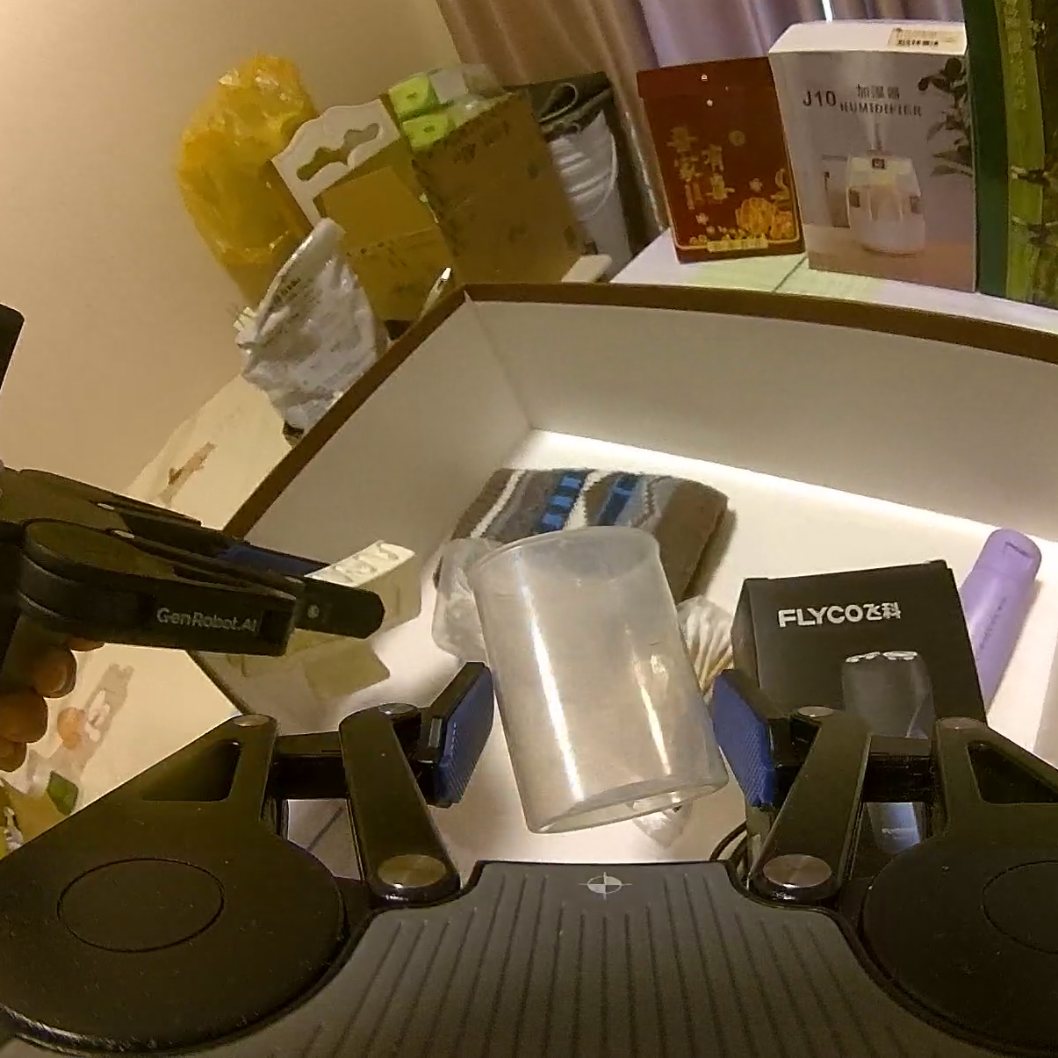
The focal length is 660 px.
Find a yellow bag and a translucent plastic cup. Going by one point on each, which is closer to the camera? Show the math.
Yellow bag: pixel (236, 199), depth ≈ 104.4 cm
Translucent plastic cup: pixel (607, 727), depth ≈ 13.1 cm
Comparison: 13.1 < 104.4
Answer: translucent plastic cup
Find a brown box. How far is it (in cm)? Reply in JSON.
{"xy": [480, 204], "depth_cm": 99.2}
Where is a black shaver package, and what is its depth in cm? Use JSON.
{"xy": [875, 644], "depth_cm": 19.9}
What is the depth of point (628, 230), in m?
1.420
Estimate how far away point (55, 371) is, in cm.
101.0
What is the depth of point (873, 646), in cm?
19.8
